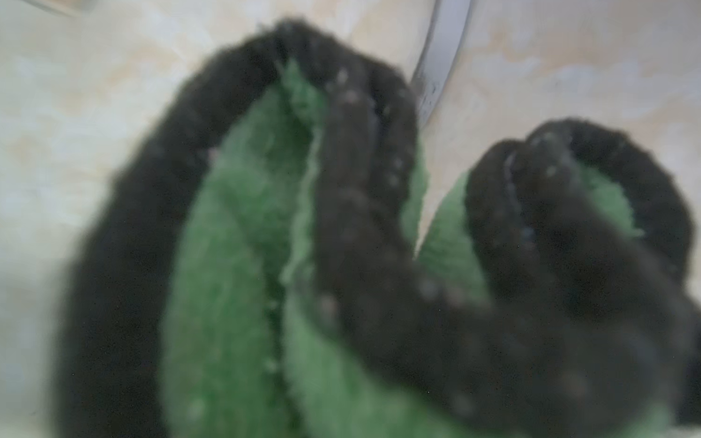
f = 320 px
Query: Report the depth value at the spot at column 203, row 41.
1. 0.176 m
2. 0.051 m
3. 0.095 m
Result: 1
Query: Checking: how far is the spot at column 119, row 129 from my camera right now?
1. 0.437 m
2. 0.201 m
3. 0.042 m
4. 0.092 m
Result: 2
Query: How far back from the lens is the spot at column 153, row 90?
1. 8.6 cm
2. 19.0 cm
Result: 2
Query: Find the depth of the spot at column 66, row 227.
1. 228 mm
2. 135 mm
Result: 1
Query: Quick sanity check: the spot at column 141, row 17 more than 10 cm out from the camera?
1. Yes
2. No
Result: 1
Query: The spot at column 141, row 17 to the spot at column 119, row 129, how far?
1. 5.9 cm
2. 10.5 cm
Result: 1
